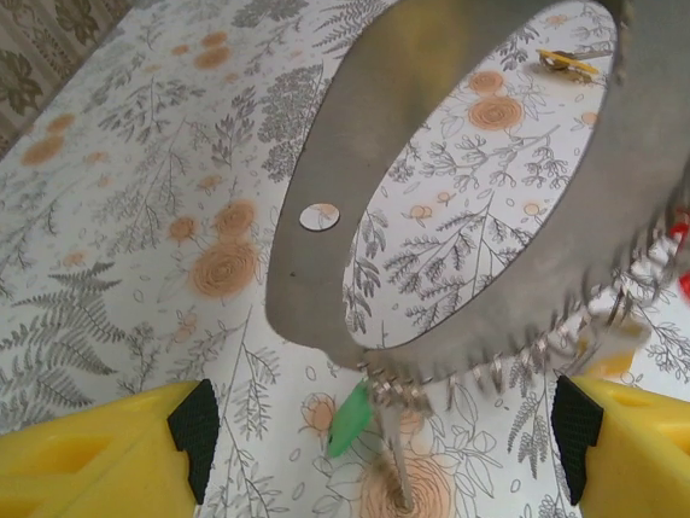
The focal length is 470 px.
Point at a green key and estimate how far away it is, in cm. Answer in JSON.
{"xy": [354, 414], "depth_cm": 21.5}
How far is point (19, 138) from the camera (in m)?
0.46
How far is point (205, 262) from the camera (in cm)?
30.6
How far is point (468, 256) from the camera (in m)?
0.27
